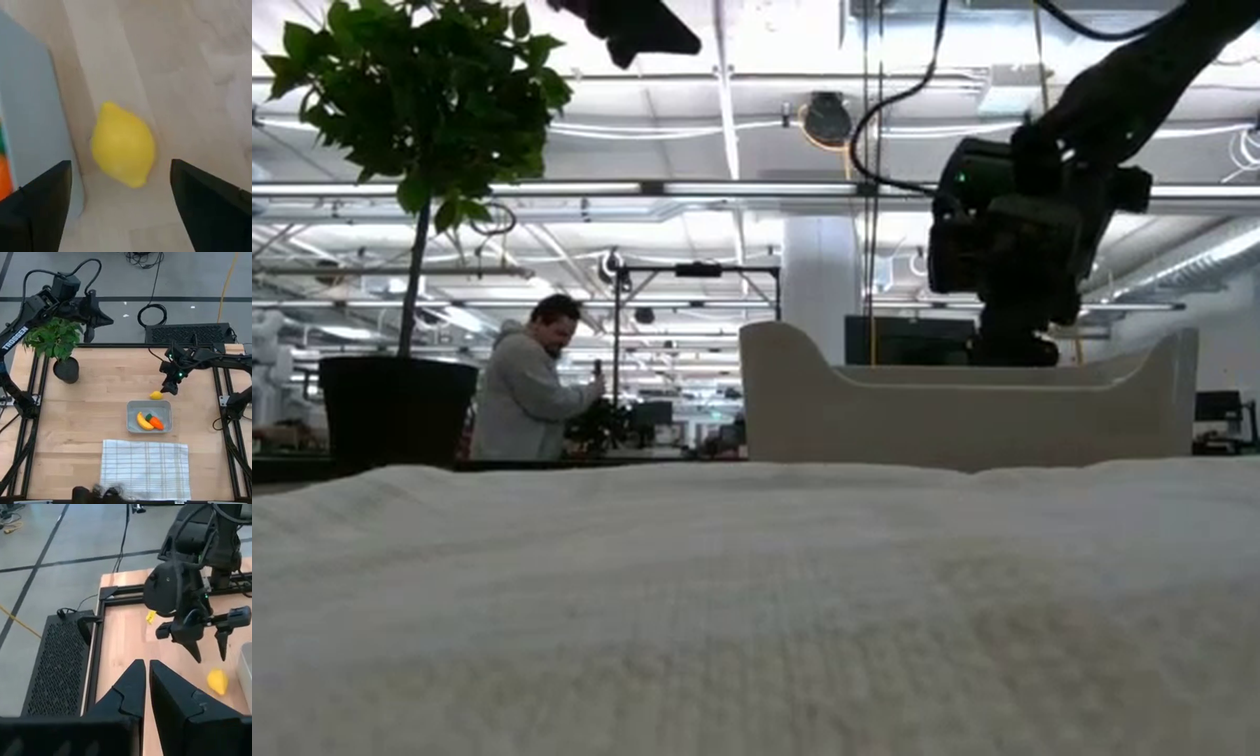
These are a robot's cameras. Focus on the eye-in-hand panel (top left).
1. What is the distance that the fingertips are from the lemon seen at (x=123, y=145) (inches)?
1.5
